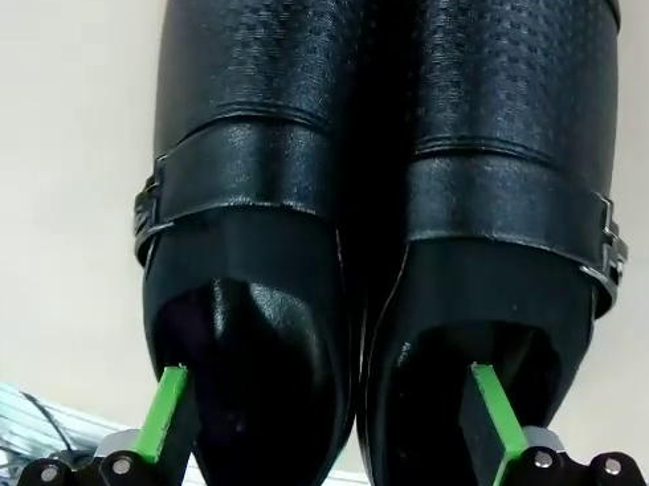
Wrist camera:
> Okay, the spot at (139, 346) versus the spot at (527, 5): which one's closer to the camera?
The spot at (527, 5) sits closer.
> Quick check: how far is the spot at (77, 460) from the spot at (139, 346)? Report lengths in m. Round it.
The distance is about 0.37 meters.
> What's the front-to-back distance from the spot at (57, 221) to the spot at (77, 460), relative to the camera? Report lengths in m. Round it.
0.26 meters.
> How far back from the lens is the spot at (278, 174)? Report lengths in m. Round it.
Around 0.12 meters.
